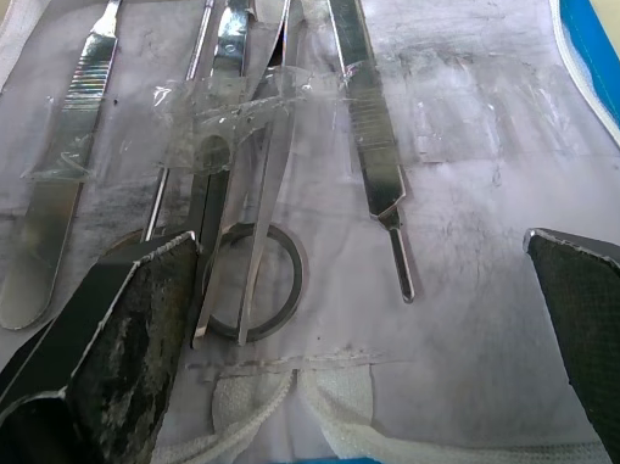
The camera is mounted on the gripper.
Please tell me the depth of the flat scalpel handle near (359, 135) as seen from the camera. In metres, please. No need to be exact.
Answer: Approx. 0.11 metres.
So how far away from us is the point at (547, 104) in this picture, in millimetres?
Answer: Approx. 115 millimetres.
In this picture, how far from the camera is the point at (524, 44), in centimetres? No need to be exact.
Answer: Approx. 13 centimetres.
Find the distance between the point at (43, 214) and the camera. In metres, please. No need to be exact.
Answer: Approx. 0.11 metres.
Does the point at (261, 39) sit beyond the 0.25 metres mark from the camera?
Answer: No.
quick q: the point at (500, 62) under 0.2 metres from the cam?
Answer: Yes.
